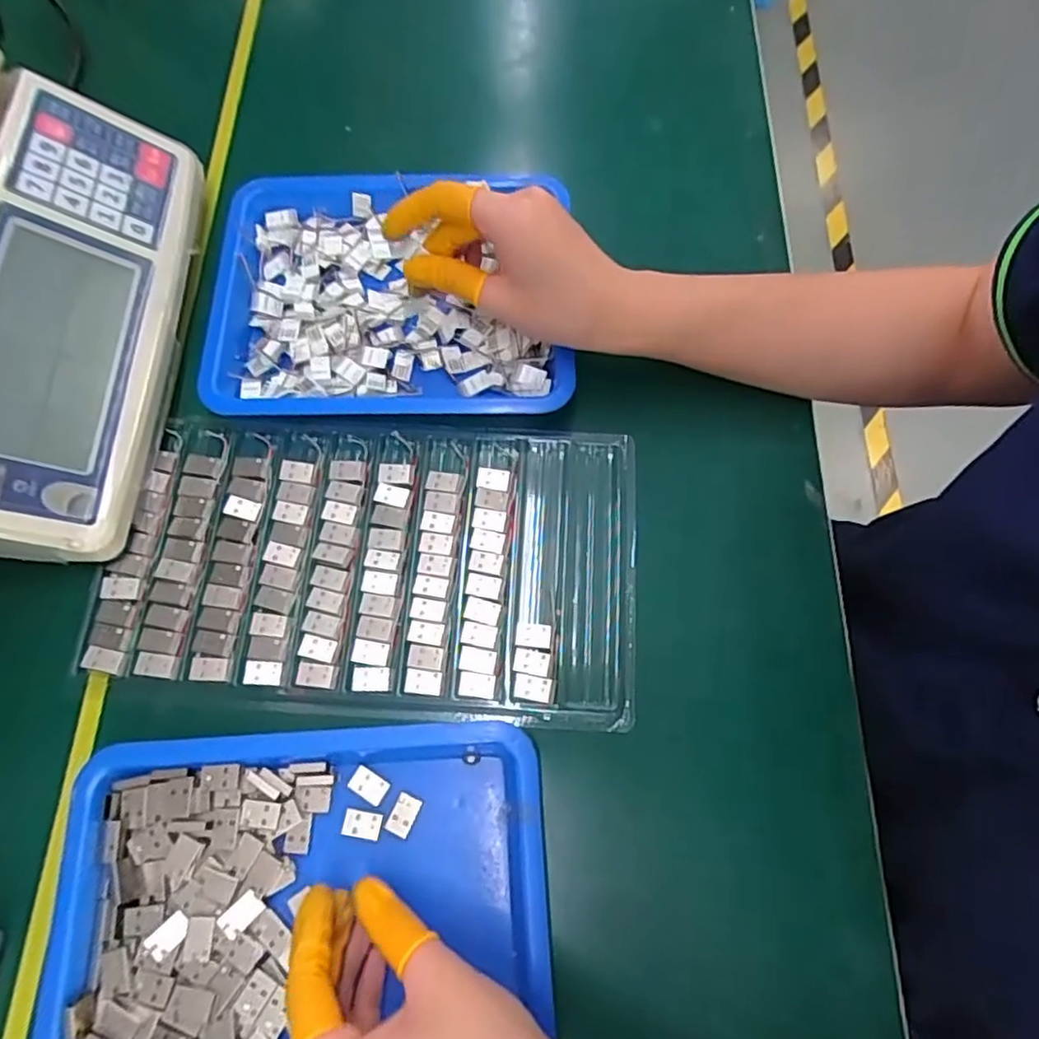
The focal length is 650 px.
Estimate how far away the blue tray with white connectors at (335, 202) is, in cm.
40.1
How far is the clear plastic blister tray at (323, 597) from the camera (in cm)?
35.7
